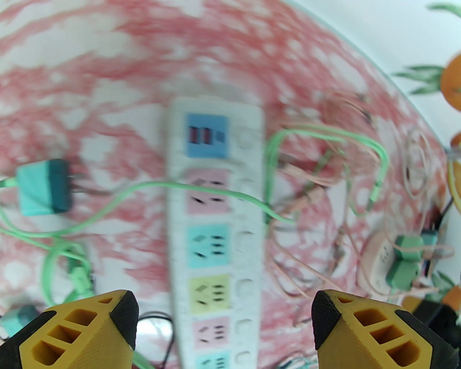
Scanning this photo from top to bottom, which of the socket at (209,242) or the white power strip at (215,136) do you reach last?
The socket
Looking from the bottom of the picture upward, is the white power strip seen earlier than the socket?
No
